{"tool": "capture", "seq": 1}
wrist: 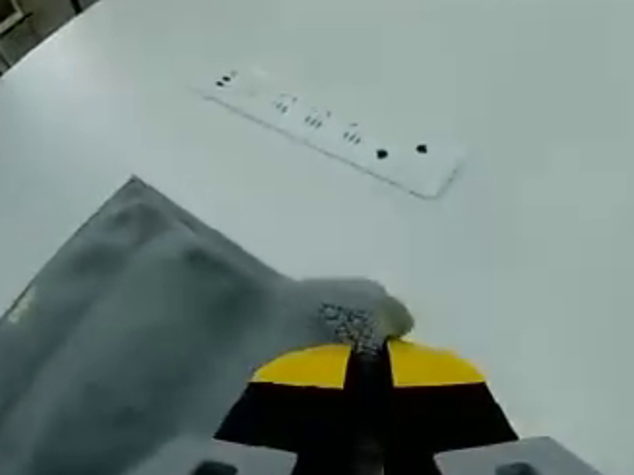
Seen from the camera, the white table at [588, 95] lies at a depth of 0.329m.
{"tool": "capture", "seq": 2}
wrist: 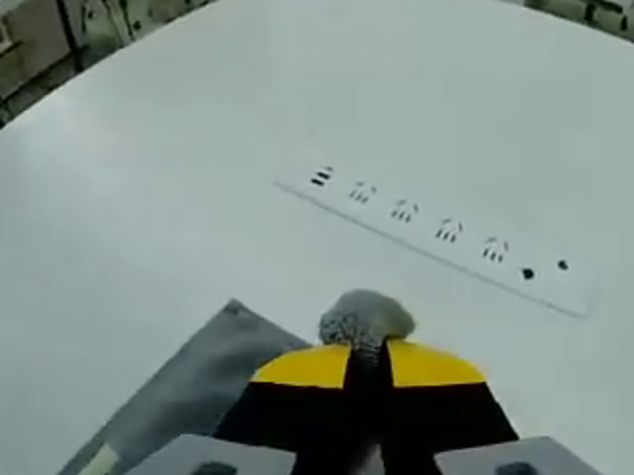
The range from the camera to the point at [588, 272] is 0.285m.
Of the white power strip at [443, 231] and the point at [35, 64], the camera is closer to the white power strip at [443, 231].
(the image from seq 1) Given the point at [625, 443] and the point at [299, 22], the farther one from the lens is the point at [299, 22].
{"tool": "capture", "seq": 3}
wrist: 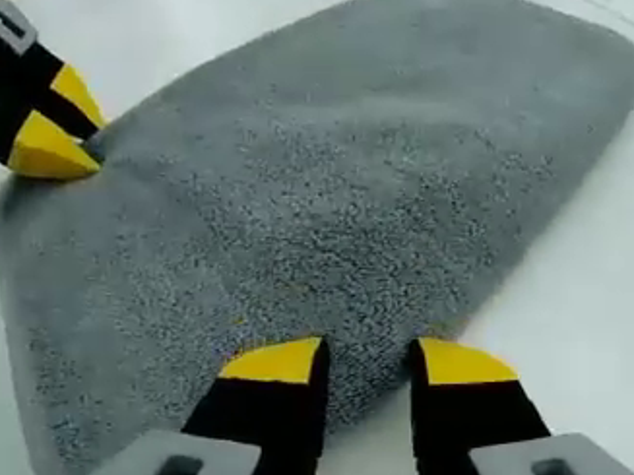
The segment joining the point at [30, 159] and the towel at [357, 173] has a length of 0.149m.
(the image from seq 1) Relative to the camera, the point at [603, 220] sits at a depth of 0.264m.
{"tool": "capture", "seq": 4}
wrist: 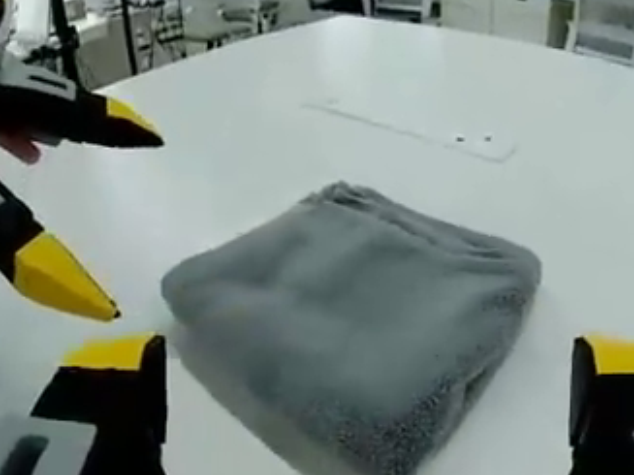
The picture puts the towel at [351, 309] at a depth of 0.228m.
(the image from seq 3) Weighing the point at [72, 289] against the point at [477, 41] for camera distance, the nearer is the point at [72, 289].
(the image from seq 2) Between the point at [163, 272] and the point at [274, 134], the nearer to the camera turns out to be the point at [163, 272].
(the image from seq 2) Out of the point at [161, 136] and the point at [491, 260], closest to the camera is the point at [491, 260].
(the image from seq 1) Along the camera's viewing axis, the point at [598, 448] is 0.188m out.
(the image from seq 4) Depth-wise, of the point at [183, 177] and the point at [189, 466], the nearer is the point at [189, 466].
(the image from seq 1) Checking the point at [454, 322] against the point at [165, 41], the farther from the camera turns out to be the point at [165, 41].
